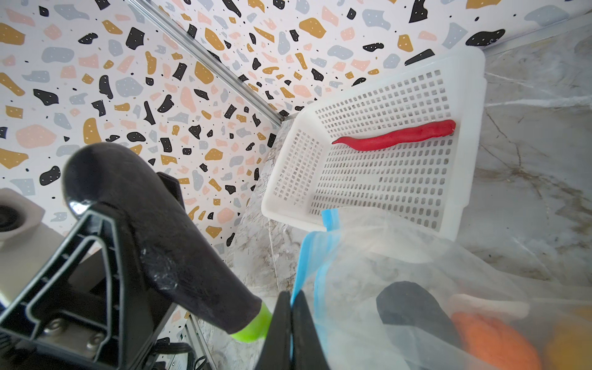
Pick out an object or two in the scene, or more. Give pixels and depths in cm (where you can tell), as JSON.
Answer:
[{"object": "red chili", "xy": [400, 136], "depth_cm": 37.3}, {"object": "eggplant", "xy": [166, 240], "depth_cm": 11.2}, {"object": "light blue zipper", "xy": [309, 247]}, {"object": "zip-top bag", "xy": [400, 255]}]

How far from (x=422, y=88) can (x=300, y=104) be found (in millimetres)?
461

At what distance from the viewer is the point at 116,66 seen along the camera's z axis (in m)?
0.57

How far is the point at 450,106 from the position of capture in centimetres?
31.4

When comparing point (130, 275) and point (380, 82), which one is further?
point (380, 82)

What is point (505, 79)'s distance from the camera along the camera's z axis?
0.31 m

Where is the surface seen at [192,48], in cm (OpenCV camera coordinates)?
(-31.1, -39.6, 65.3)

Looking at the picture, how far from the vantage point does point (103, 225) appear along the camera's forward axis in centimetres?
9.7

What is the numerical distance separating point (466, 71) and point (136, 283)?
0.39 m

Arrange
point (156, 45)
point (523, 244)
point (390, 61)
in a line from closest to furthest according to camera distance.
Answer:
point (523, 244)
point (390, 61)
point (156, 45)

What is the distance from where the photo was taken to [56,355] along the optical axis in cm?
10.1

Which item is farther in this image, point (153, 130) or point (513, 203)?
point (153, 130)

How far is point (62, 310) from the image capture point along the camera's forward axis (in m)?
0.10

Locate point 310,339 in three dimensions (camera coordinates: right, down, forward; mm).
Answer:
(6, 47, 66)

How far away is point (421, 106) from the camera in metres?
0.34

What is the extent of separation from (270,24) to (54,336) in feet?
1.94

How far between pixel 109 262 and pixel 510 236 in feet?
1.19

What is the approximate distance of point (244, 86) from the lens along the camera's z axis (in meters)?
0.75
